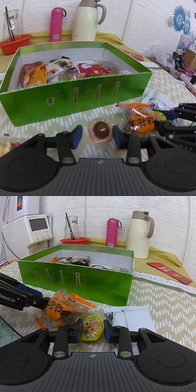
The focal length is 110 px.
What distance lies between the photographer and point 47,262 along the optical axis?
0.201 m

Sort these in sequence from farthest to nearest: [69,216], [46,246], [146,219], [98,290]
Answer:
[46,246] > [69,216] > [146,219] > [98,290]

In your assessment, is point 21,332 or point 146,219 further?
point 146,219

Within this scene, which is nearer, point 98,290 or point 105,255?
point 98,290

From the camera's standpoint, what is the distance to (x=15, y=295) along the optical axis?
10.1cm

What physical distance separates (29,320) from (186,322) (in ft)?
0.975

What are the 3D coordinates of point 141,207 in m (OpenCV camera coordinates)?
(0.260, -0.500, 0.474)

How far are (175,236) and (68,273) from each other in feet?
2.181

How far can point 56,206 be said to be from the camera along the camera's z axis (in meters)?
0.612

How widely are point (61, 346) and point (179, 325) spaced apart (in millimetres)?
206

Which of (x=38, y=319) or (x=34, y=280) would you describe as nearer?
(x=38, y=319)

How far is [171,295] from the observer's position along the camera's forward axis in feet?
0.820

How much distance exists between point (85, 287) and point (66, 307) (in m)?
0.086

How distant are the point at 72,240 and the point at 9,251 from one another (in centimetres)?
63.4

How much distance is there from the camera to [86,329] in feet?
0.421

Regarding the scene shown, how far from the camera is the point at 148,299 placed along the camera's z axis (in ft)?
0.760

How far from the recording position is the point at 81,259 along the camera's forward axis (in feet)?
1.087

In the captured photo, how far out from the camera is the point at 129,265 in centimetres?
35.9

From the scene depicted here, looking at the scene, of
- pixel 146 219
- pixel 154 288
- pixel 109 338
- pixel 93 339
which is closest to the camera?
pixel 109 338

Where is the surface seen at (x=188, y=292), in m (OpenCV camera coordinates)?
(0.289, -0.005, 0.272)

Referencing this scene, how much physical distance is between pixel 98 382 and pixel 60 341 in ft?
0.135

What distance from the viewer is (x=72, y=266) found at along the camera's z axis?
0.620 feet

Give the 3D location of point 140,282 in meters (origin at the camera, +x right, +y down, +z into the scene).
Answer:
(0.119, -0.031, 0.295)
